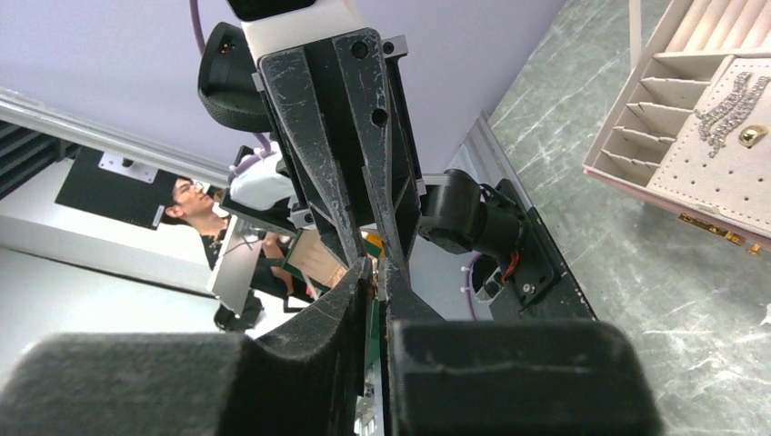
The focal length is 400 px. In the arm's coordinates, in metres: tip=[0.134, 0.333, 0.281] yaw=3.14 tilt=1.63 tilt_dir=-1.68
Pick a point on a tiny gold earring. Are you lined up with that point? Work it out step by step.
Tiny gold earring: at (753, 132)
Going straight down, the gripper lands: right of the image
Error right in the image ≈ 0.095 m, ignoring height (the point only appears left of the landing spot because of the viewpoint)
Error up in the image ≈ 0.101 m
Image right, in the arm's axes = (cos(yaw), sin(yaw)) = (cos(3.14), sin(3.14)) = (-1.000, 0.002)
Image up, in the arm's axes = (-sin(yaw), cos(yaw)) = (-0.002, -1.000)
Move = error right * image right + error up * image up = 0.095 * (-1.000, 0.002) + 0.101 * (-0.002, -1.000) = (-0.095, -0.101) m
New position = tip + move = (0.134, 0.333) + (-0.095, -0.101) = (0.039, 0.232) m
Distance to move = sqrt((-0.095)^2 + (-0.101)^2) = 0.139 m
Lined up (within 0.02 m)? 0.139 >= 0.02, so no
